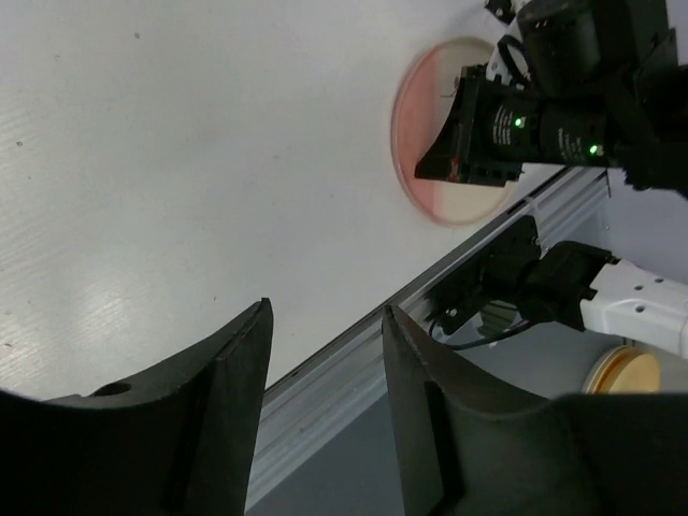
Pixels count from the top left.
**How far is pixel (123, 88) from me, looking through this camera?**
30.6 cm, roughly.

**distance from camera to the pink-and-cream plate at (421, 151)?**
About 45.3 cm from the camera.

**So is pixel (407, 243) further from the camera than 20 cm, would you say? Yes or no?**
yes

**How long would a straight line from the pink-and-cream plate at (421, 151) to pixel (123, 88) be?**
About 28.8 cm, straight-line.

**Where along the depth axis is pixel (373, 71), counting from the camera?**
Roughly 41.1 cm.

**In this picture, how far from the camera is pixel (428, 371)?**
Approximately 8.6 cm.

